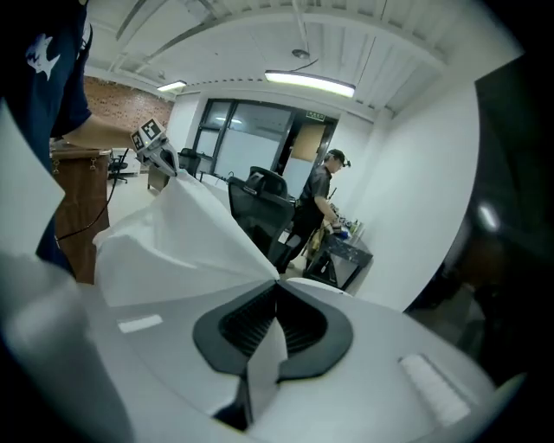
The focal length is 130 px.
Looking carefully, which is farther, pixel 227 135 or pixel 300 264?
pixel 227 135

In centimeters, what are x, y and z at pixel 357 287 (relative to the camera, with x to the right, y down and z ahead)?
(74.9, 66.4, 103.0)

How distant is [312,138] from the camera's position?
243.8cm

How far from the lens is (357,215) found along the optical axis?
5.829 feet

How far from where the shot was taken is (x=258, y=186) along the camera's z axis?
0.718 metres

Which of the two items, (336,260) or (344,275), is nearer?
(344,275)

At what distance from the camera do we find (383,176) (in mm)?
1349

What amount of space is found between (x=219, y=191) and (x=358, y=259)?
241.5 cm

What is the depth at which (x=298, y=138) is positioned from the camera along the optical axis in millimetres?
2518

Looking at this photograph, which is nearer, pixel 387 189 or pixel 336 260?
pixel 387 189

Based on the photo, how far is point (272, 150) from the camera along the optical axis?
269.3 centimetres

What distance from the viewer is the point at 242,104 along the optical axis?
2627mm

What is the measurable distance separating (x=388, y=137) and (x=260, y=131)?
8.249ft

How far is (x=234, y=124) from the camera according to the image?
2.803 m

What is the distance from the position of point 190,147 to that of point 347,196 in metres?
4.240

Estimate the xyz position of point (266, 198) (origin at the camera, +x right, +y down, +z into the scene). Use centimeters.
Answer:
(-6.6, -10.2, 71.0)

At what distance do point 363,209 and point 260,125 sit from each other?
9.120 feet

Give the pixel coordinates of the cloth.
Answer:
[174, 243]
